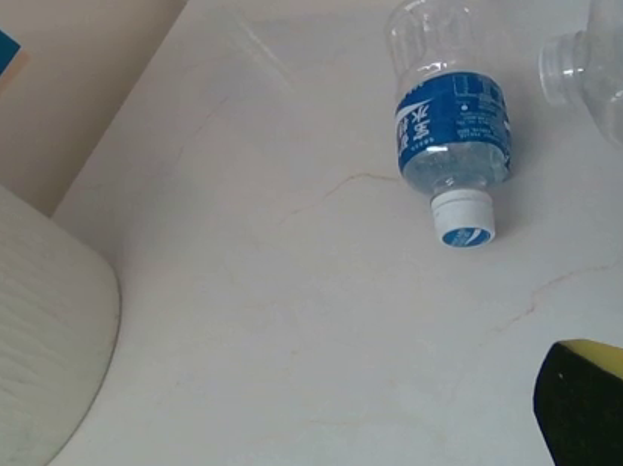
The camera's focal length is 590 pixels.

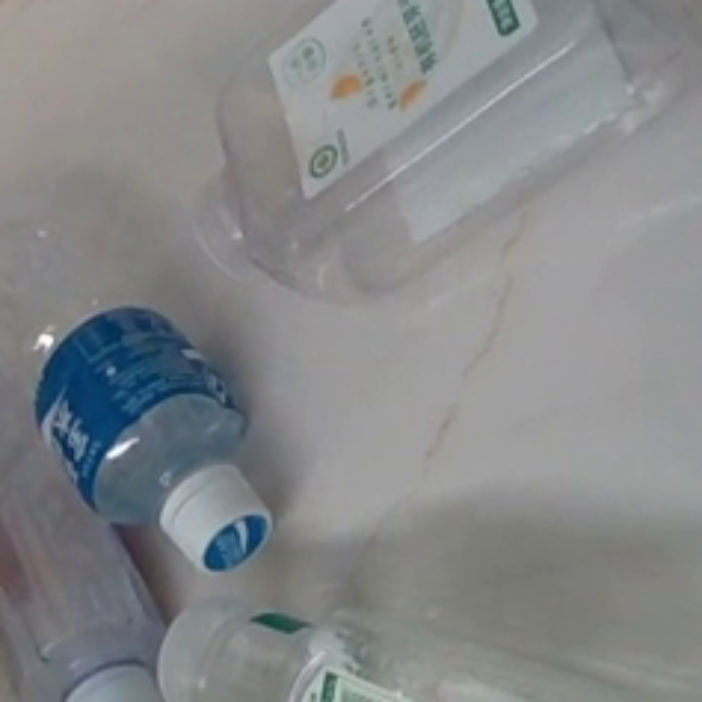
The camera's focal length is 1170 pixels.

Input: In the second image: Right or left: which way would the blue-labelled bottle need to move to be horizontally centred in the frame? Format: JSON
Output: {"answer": "right"}
